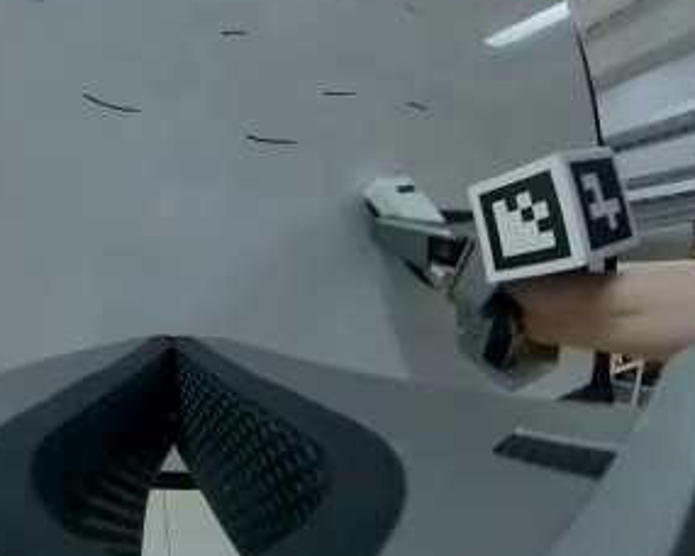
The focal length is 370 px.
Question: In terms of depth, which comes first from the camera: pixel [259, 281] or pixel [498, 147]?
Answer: Pixel [259, 281].

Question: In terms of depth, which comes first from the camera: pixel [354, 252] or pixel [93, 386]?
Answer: Pixel [93, 386].

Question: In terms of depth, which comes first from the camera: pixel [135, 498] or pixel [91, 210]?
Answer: Pixel [135, 498].

